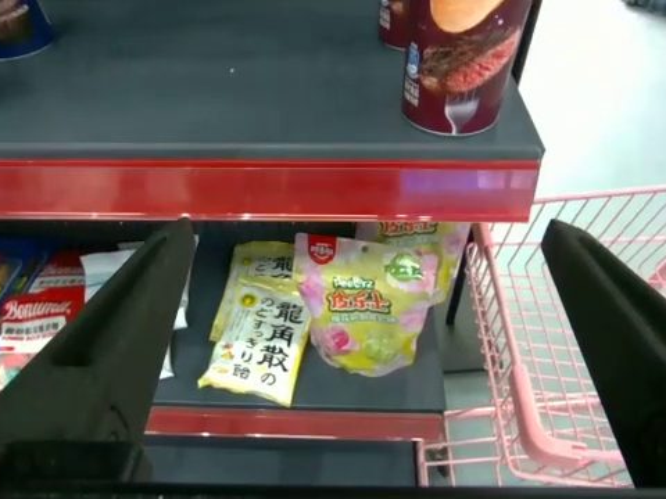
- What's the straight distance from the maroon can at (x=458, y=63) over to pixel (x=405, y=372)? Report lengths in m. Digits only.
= 0.464
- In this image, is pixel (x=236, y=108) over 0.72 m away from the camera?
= No
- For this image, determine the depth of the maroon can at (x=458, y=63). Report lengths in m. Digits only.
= 0.260
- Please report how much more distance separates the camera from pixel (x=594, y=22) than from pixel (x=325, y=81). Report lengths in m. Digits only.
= 2.212
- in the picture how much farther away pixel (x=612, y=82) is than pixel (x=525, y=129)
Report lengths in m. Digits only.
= 1.880
